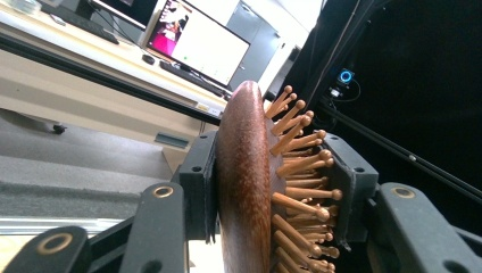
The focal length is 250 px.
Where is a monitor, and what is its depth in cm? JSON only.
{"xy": [188, 38], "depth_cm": 158.9}
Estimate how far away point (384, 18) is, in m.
1.32
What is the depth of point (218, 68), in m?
1.78
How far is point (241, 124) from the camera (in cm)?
8.7
